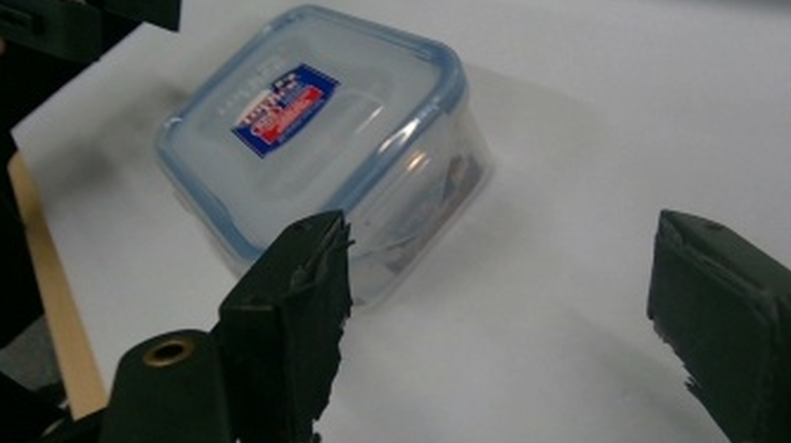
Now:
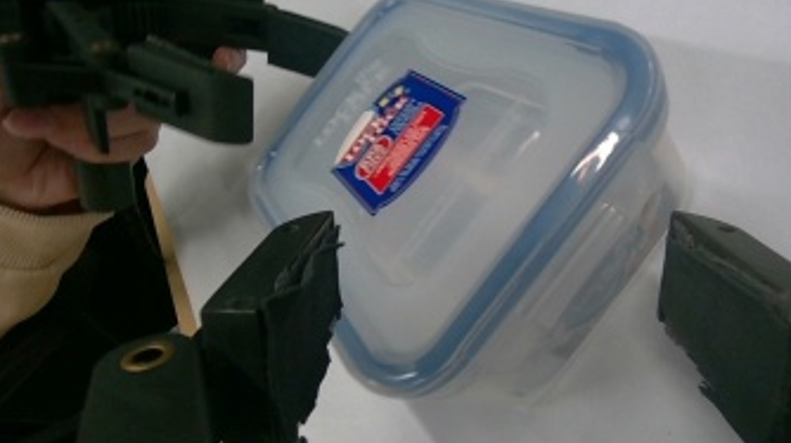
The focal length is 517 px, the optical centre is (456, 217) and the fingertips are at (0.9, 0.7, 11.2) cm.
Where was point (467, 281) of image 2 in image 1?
[326, 195]
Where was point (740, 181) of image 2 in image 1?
[524, 163]
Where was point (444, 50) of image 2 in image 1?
[327, 51]
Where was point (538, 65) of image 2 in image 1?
[390, 64]
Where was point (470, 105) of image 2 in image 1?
[341, 87]
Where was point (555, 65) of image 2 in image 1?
[400, 65]
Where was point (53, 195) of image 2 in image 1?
out of view
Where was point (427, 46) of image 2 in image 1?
[316, 47]
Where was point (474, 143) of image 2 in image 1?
[342, 111]
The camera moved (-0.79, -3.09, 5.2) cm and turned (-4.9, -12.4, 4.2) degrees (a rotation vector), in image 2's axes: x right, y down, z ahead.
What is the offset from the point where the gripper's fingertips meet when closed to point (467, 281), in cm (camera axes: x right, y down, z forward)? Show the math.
Same point in image 1: (326, 195)
Lens distortion: small
Corrected for the turn = (326, 195) rotated by (4.9, 12.4, -4.2) degrees = (437, 157)
Disparity in y = 157 - 281 = -124 px
Pixels from centre = 157 - 217 = -60 px
Depth = (focal length * move down - pixels from centre * move ahead) / disparity = (517 * (-3.09) - (-60) * 5.2) / (-124) = (-1597.53 - (-312)) / (-124) = -1285.53 / (-124) = 10.4 cm
Right of the camera = (x - centre x) * depth / focal length = (467 - 456) * 10.4 / 517 = 0.2 cm
Down from the camera = (y - centre y) * depth / focal length = (281 - 217) * 10.4 / 517 = 1.3 cm
From the fingertips = (right, down, depth) - fingertips = (0.2, 1.3, 10.4) - (0.9, 0.7, 11.2) = (-0.7, 0.6, -0.8) cm
Between the fingers? yes
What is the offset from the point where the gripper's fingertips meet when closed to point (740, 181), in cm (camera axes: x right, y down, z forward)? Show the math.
Same point in image 1: (524, 163)
Lens distortion: small
Corrected for the turn = (524, 163) rotated by (4.9, 12.4, -4.2) degrees = (639, 104)
Disparity in x = 639 - 740 = -101 px
Pixels from centre = 639 - 456 = 183 px
Depth = (focal length * move right - pixels from centre * move ahead) / disparity = (517 * (-0.79) - 183 * 5.2) / (-101) = (-408.43 - 951.6) / (-101) = -1360.03 / (-101) = 13.5 cm
Right of the camera = (x - centre x) * depth / focal length = (740 - 456) * 13.5 / 517 = 7.4 cm
Down from the camera = (y - centre y) * depth / focal length = (181 - 217) * 13.5 / 517 = -0.9 cm
From the fingertips = (right, down, depth) - fingertips = (7.4, -0.9, 13.5) - (0.9, 0.7, 11.2) = (6.5, -1.6, 2.3) cm
Between the fingers? no
